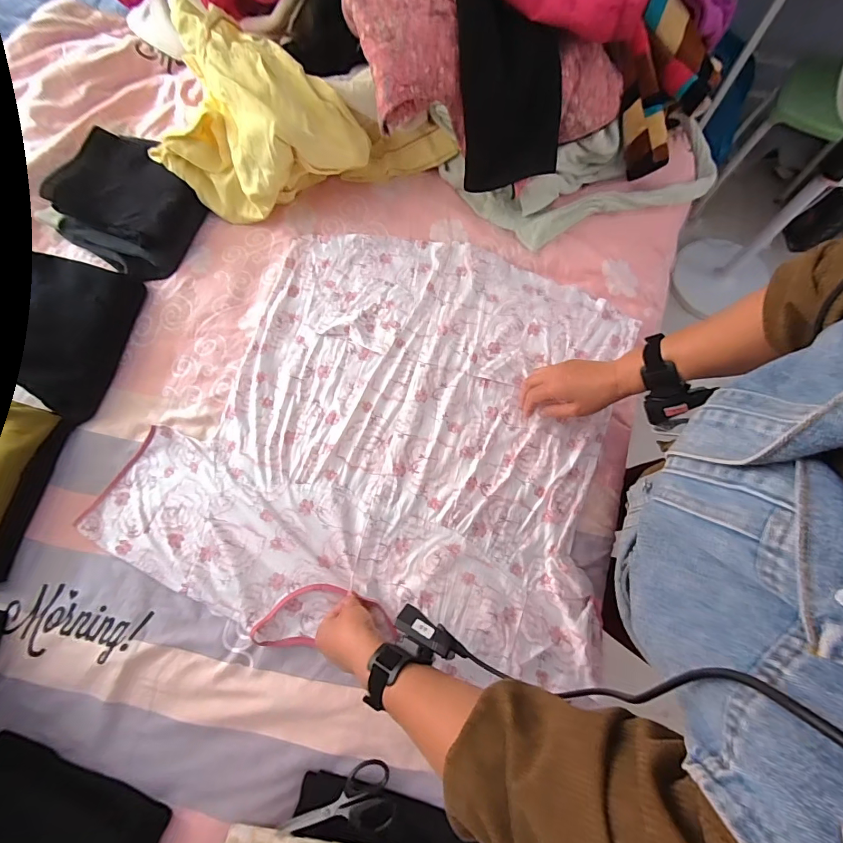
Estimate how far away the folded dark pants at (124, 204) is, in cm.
71.1
